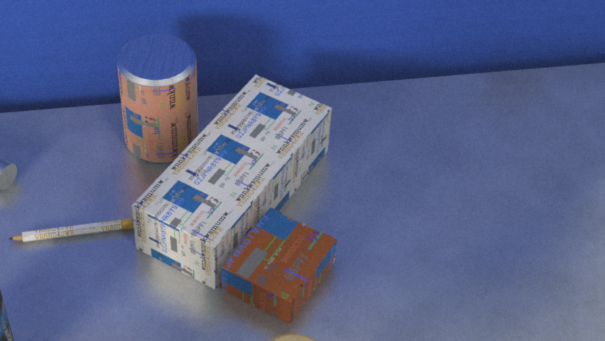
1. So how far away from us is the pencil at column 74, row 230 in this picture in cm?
97.6
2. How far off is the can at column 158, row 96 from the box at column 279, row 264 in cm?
19.6
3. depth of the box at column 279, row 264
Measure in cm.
92.9
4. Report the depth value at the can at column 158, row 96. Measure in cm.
98.0
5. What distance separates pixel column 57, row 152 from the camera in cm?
105.3
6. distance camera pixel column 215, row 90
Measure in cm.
115.7
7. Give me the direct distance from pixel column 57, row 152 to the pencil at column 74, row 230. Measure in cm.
11.1
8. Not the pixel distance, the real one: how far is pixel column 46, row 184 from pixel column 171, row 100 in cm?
15.2
